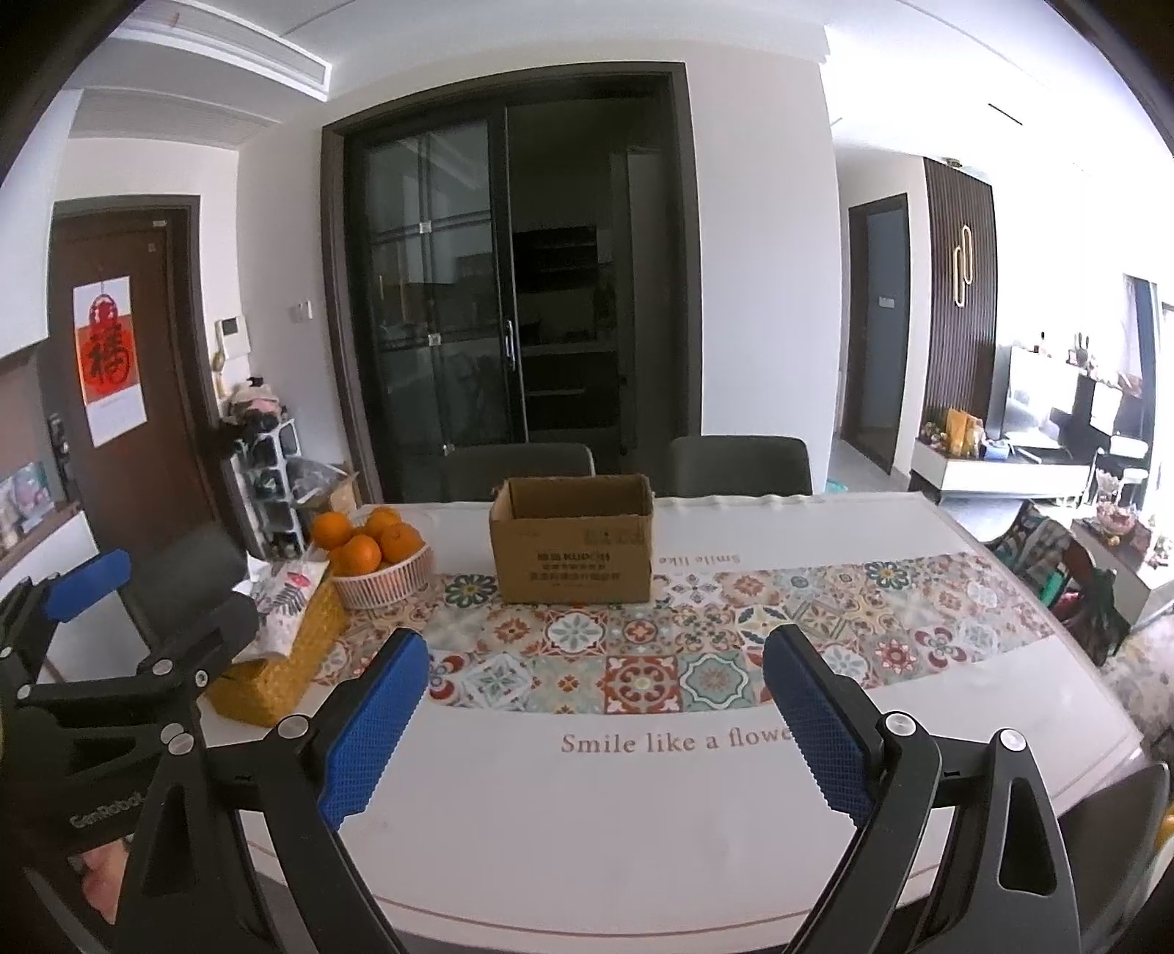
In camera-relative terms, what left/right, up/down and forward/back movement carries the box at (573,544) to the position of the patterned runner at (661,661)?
right: 0.118 m / down: 0.151 m / back: 0.069 m
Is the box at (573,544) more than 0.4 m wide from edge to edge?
nope
